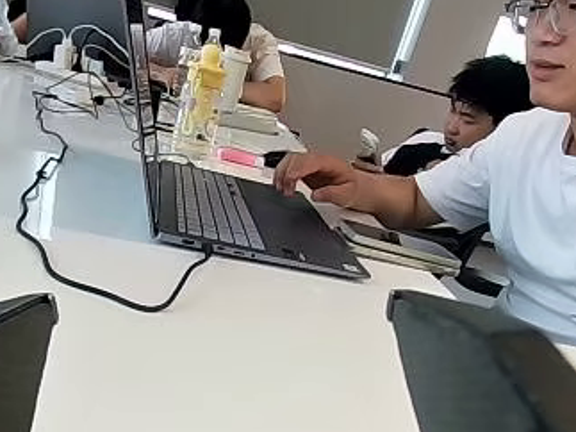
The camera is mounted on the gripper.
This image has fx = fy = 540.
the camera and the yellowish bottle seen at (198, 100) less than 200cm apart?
Yes
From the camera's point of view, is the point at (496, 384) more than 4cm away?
Yes
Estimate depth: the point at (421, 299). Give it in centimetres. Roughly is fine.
10cm
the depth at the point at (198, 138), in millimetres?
1022mm
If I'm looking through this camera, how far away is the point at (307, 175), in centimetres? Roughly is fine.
91cm
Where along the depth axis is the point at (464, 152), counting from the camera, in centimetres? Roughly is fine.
103cm
